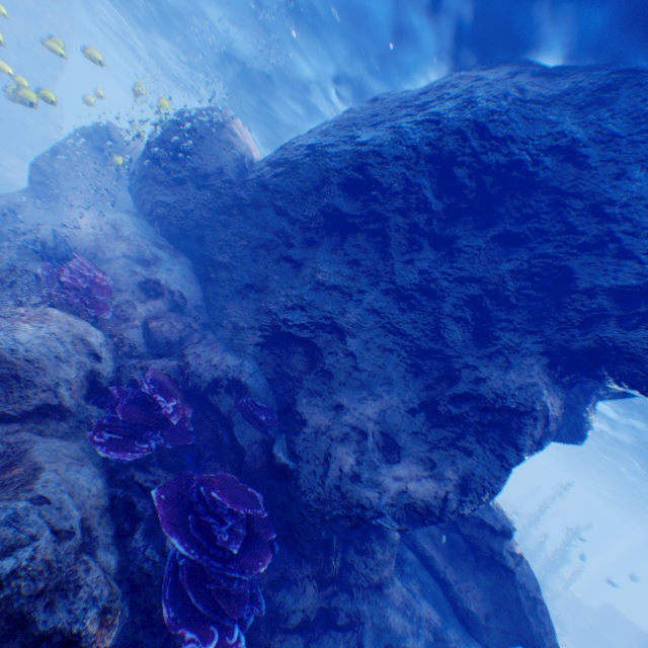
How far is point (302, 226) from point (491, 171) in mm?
3899

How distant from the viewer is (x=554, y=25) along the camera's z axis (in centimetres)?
596

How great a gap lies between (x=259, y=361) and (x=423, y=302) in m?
3.59

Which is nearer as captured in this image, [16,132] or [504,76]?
[504,76]

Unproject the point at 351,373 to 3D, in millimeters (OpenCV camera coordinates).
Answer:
(551, 971, 6406)

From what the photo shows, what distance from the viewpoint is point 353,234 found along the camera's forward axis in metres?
6.95

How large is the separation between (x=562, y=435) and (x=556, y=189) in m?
5.22

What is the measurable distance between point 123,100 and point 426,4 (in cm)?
6934

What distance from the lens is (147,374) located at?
16.9 ft

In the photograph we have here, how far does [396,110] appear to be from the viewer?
6.86 metres

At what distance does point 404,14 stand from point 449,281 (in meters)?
6.73

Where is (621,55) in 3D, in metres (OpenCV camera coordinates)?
(5.18, -4.68, 5.64)

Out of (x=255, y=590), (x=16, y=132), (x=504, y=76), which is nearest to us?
(x=255, y=590)

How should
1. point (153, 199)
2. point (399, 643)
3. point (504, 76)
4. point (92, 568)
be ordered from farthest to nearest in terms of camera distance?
point (153, 199) > point (504, 76) > point (399, 643) > point (92, 568)

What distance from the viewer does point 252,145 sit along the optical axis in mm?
9703

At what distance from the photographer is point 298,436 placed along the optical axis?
5.84 meters

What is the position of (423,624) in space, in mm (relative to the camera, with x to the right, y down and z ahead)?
(1823, 5487, 5922)

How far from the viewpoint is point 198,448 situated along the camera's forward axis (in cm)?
589

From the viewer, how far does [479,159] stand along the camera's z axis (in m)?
6.14

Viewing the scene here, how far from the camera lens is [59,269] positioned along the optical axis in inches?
230

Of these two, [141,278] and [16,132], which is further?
[16,132]

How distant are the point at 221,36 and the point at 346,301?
51.9ft

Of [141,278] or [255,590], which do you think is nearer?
[255,590]
